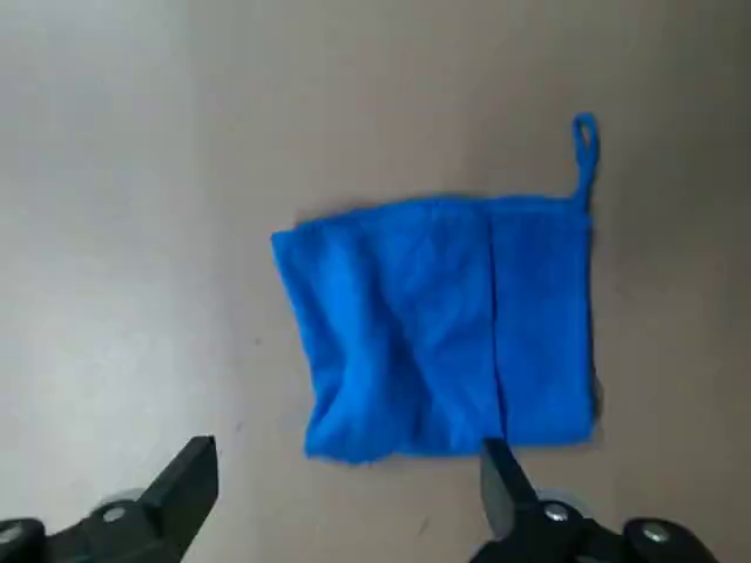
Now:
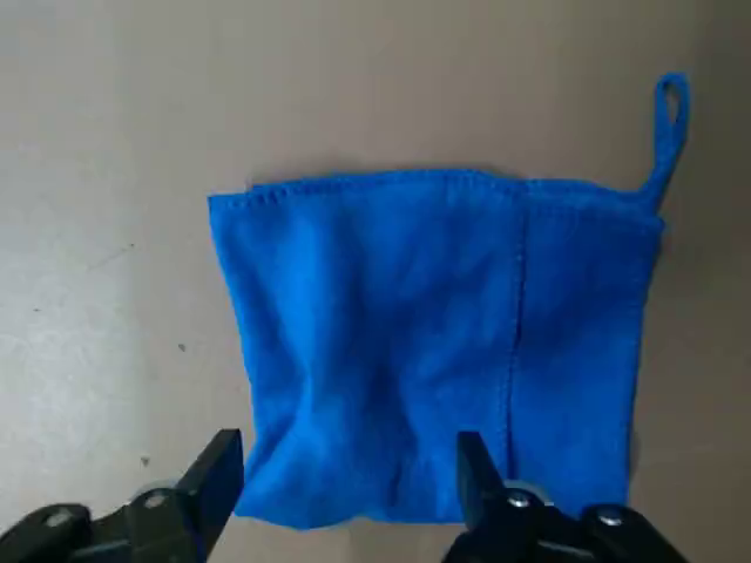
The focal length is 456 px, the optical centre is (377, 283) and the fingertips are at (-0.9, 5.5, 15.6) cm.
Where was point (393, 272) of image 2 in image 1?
[402, 275]
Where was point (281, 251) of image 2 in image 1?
[323, 267]
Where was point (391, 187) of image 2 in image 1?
[393, 215]
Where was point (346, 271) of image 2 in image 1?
[369, 277]
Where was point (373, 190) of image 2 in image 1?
[382, 219]
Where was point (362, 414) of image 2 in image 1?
[390, 377]
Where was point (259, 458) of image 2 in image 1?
[319, 414]
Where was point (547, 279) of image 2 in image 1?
[511, 269]
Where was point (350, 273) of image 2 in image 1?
[371, 278]
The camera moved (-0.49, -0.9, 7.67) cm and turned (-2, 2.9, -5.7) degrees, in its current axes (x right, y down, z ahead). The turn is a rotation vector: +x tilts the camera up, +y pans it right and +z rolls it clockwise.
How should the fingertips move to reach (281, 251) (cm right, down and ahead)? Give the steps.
Same point in image 1: (323, 267)
Lens distortion: small
Without the rotation = (323, 267) rotated by (2, -2.9, 5.7) degrees = (302, 244)
Shift in x = 302 - 281 = 21 px
Pixels from centre = 302 - 377 = -75 px
Depth = (focal length · move right - pixels from centre · move ahead) / shift = (456 · (-0.49) - (-75) · 7.67) / 21 = (-223.44 - (-575.25)) / 21 = 351.81 / 21 = 16.8 cm
Right of the camera = (x - centre x) · depth / focal length = (281 - 377) · 16.8 / 456 = -3.5 cm
Down from the camera = (y - centre y) · depth / focal length = (251 - 283) · 16.8 / 456 = -1.2 cm
Offset = (right, down, depth) - fingertips = (-3.5, -1.2, 16.8) - (-0.9, 5.5, 15.6) = (-2.6, -6.7, 1.2) cm
Is that point where the fingertips would close? no
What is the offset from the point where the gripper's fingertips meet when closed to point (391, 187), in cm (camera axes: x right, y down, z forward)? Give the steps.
Same point in image 1: (393, 215)
Lens distortion: small, but there's too little parallax to triangulate reliably
Estimated depth ≈ 17.4 cm
Right of the camera = (x - centre x) · depth / focal length = (391 - 377) · 17.4 / 456 = 0.5 cm
Down from the camera = (y - centre y) · depth / focal length = (187 - 283) · 17.4 / 456 = -3.7 cm
Offset = (right, down, depth) - fingertips = (0.5, -3.7, 17.4) - (-0.9, 5.5, 15.6) = (1.4, -9.2, 1.8) cm
Is that point where the fingertips would close? no
